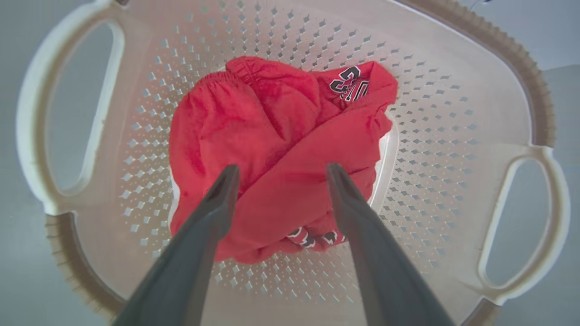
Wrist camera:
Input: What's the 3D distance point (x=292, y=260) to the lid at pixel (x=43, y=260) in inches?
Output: lid not visible
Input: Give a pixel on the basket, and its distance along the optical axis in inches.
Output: (x=453, y=113), 8.3 inches
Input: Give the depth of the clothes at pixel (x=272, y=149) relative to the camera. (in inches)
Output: roughly 7.5 inches
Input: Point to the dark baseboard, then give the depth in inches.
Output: dark baseboard not found
